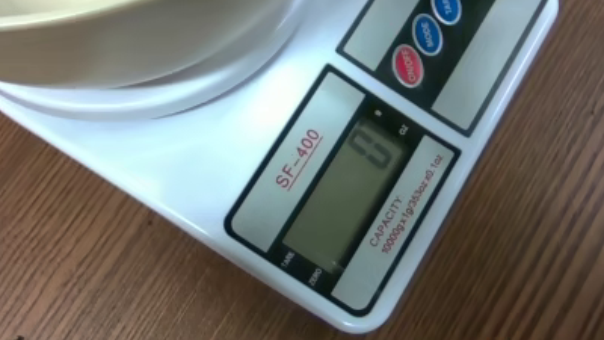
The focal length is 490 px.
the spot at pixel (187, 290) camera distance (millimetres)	172
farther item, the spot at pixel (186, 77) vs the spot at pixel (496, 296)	spot at pixel (496, 296)
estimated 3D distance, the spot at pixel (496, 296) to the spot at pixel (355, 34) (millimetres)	107
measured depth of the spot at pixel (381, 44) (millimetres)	178
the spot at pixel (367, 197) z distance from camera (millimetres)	166
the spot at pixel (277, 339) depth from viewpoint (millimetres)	170
